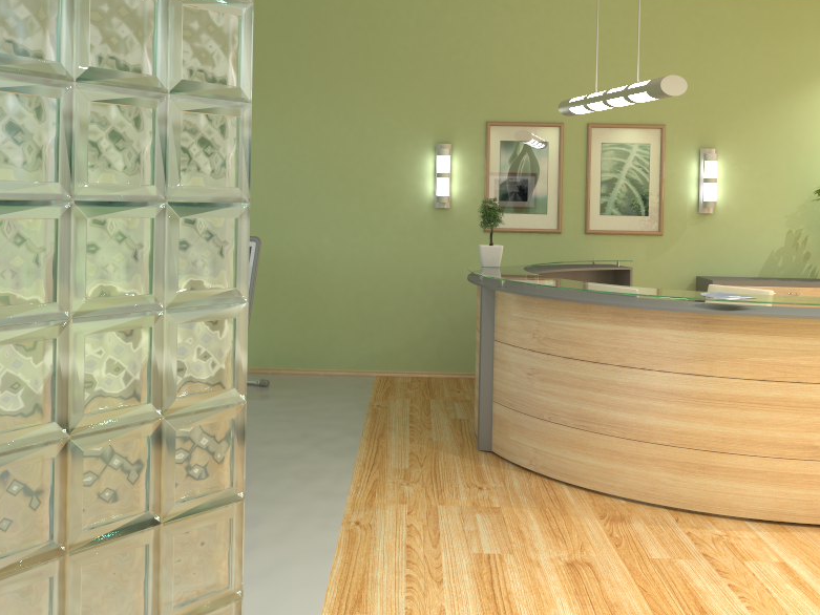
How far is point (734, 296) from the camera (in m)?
4.953
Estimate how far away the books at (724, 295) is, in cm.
494.2
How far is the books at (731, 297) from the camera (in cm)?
482.1
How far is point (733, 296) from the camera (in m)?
4.965
